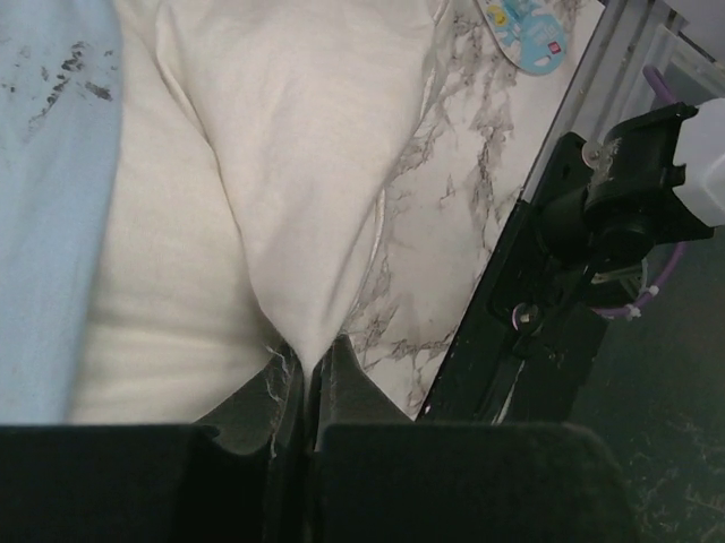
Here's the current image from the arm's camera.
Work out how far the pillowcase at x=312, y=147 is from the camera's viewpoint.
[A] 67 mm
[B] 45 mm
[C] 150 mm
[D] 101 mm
C
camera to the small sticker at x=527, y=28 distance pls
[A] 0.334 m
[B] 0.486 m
B
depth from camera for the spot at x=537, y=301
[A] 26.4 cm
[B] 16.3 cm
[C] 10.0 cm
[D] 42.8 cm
D
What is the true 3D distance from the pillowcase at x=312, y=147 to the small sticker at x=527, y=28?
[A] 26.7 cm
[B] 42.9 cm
B
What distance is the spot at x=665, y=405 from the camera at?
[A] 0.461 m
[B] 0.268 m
A
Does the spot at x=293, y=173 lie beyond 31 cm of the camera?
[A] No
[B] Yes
A
